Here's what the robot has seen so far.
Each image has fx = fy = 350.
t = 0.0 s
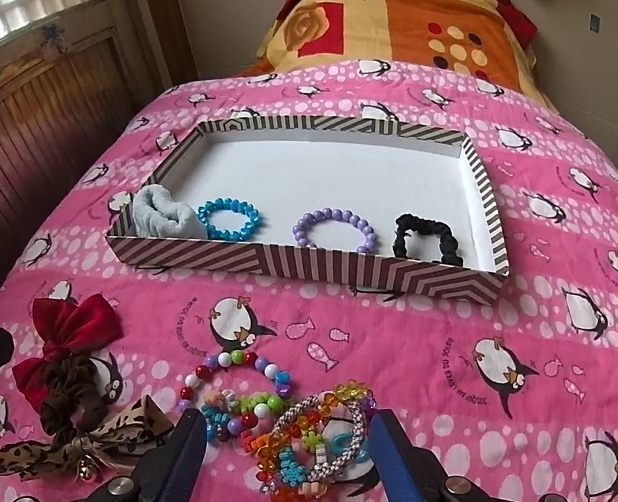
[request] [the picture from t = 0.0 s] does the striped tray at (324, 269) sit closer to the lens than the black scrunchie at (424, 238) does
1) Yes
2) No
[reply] 1)
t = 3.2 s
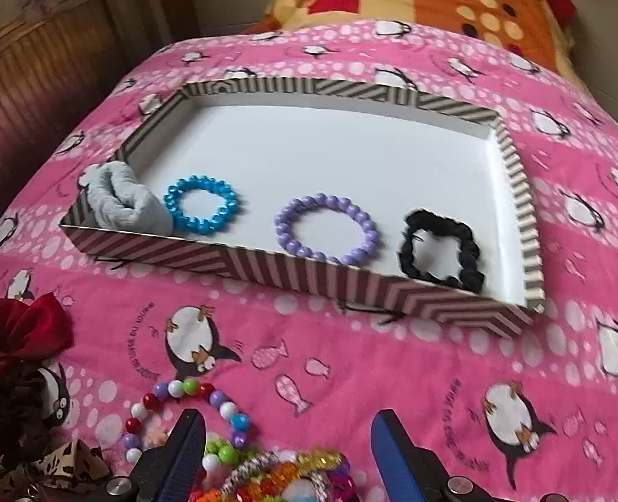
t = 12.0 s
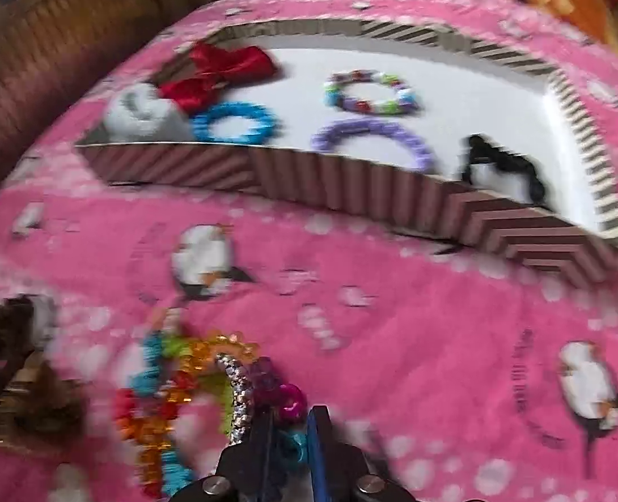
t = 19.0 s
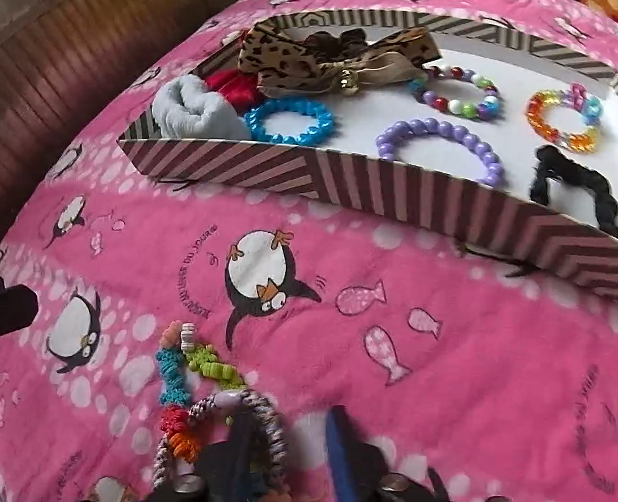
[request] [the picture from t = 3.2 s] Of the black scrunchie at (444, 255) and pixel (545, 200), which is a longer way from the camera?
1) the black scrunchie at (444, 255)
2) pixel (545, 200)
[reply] 2)
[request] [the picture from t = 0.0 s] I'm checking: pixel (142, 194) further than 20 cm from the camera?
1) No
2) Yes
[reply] 2)
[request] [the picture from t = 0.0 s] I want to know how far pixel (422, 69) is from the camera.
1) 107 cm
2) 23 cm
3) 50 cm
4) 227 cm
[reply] 3)
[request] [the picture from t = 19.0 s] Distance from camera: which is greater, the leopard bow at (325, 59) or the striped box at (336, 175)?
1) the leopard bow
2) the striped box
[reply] 1)
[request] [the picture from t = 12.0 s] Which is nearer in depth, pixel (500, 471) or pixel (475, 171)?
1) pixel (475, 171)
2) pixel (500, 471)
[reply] 2)
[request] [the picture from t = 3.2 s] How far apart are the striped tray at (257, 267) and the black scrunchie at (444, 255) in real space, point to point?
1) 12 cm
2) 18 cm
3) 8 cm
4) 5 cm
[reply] 1)
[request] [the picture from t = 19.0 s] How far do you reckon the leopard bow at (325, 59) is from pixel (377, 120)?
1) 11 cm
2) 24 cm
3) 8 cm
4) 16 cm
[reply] 3)
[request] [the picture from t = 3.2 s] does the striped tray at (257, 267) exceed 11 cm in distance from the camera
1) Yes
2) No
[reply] 1)
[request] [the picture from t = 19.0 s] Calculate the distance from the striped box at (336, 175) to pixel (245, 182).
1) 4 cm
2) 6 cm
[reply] 2)
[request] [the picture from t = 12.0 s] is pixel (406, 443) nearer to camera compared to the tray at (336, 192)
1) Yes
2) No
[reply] 1)
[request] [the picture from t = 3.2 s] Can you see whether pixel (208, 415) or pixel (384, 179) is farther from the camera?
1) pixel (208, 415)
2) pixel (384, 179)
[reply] 2)
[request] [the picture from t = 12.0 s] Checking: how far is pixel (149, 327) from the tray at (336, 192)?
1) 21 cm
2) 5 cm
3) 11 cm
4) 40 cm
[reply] 3)
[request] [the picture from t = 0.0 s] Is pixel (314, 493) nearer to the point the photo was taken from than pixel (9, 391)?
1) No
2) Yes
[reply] 2)
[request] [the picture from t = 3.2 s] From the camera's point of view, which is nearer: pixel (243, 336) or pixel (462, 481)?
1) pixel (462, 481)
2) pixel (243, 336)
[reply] 1)
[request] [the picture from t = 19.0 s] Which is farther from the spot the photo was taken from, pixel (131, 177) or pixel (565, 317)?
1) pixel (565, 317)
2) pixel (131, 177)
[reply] 2)
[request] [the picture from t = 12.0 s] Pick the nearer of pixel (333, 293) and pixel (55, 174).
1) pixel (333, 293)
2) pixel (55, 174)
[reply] 1)
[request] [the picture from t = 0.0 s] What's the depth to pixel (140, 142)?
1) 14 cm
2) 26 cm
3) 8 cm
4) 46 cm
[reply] 4)
